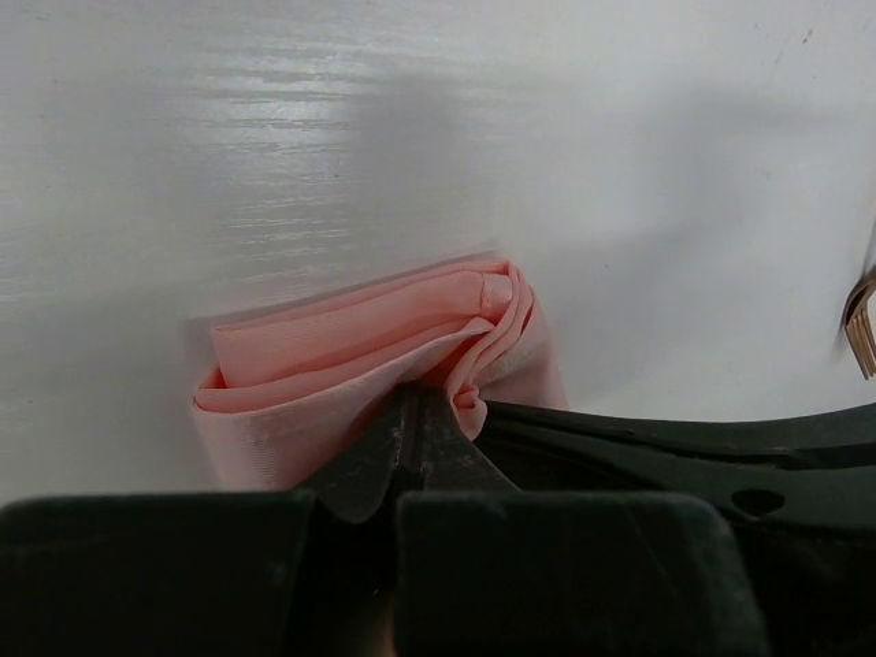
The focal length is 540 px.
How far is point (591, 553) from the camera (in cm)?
3.2
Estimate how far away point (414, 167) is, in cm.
12.9
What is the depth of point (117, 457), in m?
0.115
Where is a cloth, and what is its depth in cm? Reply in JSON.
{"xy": [303, 375], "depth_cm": 12.3}
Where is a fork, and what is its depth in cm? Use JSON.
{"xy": [856, 315], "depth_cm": 32.2}
